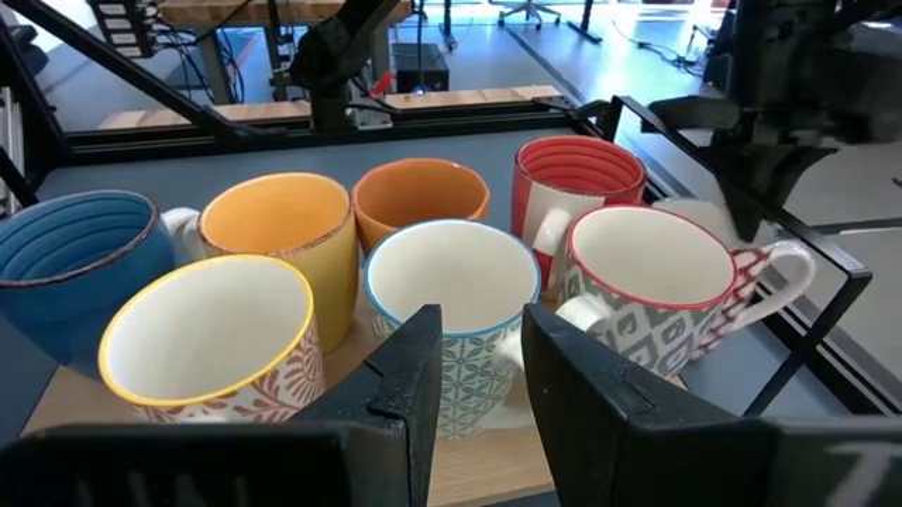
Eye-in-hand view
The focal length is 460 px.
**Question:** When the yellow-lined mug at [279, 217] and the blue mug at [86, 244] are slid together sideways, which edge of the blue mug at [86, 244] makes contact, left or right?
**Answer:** right

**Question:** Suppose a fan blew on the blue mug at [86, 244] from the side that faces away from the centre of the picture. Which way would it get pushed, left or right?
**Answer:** right

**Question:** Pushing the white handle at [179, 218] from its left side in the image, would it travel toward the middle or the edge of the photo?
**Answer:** the middle

